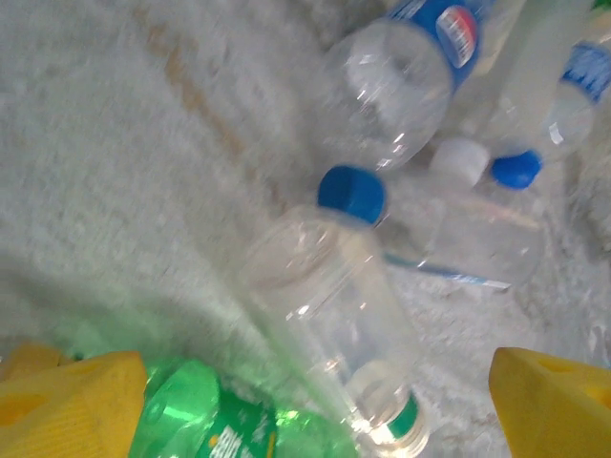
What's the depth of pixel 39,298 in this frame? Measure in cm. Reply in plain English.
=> From where the picture was taken, pixel 39,298 is about 14.2 cm away.
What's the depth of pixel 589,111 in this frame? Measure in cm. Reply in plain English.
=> From where the picture was taken, pixel 589,111 is about 26.3 cm away.
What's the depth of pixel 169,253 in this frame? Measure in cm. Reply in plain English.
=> From where the picture was taken, pixel 169,253 is about 16.7 cm away.
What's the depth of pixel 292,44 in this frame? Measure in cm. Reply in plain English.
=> From where the picture was taken, pixel 292,44 is about 19.2 cm away.
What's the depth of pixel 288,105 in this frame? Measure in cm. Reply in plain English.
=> From where the picture was taken, pixel 288,105 is about 19.4 cm away.
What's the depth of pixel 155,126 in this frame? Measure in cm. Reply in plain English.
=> From where the picture was taken, pixel 155,126 is about 15.9 cm away.
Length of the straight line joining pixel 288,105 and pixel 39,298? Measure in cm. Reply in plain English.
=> The estimated distance from pixel 39,298 to pixel 288,105 is 13.9 cm.
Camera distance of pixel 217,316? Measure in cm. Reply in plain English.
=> The image puts pixel 217,316 at a depth of 18.2 cm.
